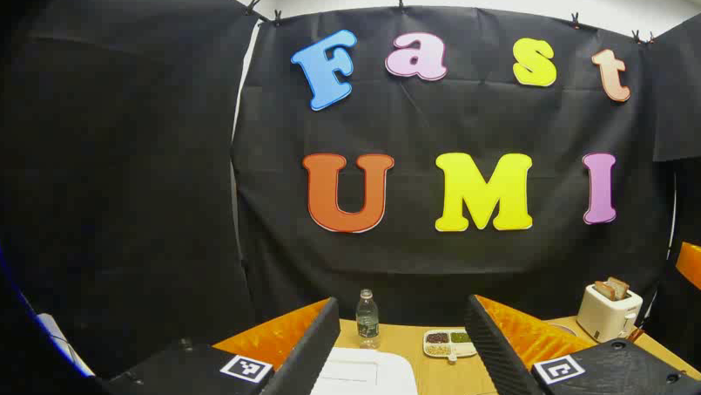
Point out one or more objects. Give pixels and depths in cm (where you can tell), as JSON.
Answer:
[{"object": "white toaster", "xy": [609, 309], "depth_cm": 39.9}, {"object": "water bottle", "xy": [368, 317]}]

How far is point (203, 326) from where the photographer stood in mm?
783

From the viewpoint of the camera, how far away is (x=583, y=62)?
0.64 meters

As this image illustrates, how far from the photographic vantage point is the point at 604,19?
600 millimetres

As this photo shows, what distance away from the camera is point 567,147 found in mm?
703

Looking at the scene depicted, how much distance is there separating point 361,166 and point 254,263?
1.923 feet

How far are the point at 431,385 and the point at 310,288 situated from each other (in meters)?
0.58

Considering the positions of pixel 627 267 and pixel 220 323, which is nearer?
pixel 627 267

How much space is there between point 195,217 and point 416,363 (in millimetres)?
811

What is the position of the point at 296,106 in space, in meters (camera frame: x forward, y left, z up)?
(0.975, 0.214, 0.372)

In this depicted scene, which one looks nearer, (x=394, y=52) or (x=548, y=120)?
(x=548, y=120)

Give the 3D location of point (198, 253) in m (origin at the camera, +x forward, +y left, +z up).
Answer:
(0.831, 0.527, -0.216)

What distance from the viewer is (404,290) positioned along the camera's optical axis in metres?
0.87

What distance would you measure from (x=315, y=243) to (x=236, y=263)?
0.34 metres

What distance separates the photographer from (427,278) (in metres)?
0.85

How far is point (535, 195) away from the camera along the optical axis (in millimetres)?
761

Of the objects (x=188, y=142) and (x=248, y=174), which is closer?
(x=188, y=142)

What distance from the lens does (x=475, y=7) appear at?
0.78m
